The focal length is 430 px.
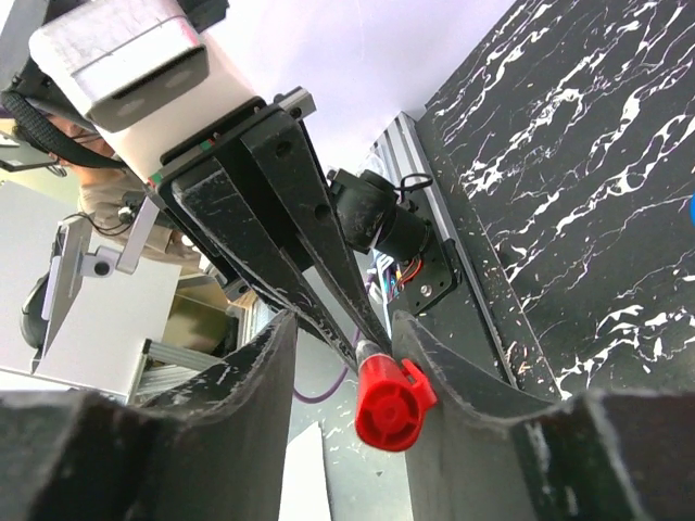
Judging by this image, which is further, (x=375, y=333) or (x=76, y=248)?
(x=76, y=248)

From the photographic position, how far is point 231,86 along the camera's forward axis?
16.6 centimetres

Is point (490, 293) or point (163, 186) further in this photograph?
point (490, 293)

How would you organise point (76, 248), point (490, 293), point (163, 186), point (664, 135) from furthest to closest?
point (76, 248) > point (490, 293) > point (664, 135) > point (163, 186)

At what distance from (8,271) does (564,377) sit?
7.447 ft

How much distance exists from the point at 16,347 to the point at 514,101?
83.08 inches

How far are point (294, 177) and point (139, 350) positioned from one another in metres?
2.224

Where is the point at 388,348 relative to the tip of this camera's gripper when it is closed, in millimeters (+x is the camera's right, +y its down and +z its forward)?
(18, 19, 45)

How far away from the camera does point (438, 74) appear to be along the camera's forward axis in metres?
0.704

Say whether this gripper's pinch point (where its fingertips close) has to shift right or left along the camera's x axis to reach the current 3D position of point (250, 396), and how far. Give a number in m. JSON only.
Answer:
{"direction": "left", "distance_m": 0.017}

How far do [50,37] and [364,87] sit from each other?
2.152 ft

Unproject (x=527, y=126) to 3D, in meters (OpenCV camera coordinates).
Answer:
(0.200, -0.158, 0.481)

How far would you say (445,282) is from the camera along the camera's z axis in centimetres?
48.0

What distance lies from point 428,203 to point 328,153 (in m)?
0.312

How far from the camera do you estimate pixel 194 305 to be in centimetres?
262.0

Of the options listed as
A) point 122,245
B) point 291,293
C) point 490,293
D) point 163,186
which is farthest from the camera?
point 122,245

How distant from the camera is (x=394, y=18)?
64.1 centimetres

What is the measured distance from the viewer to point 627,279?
32.8cm

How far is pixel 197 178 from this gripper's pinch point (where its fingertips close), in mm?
77

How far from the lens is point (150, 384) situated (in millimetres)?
2072

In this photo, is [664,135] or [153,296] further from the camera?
[153,296]

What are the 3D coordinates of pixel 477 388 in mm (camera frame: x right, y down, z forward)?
(23, 23, 78)

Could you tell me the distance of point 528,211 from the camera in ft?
1.426

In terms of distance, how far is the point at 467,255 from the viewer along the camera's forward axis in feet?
1.592

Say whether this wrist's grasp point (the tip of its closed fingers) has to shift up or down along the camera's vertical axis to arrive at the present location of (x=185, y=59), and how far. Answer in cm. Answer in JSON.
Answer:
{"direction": "up", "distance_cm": 8.2}

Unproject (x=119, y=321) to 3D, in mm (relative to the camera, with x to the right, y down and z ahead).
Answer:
(-1148, 281, 2091)

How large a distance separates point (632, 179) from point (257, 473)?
1.279ft
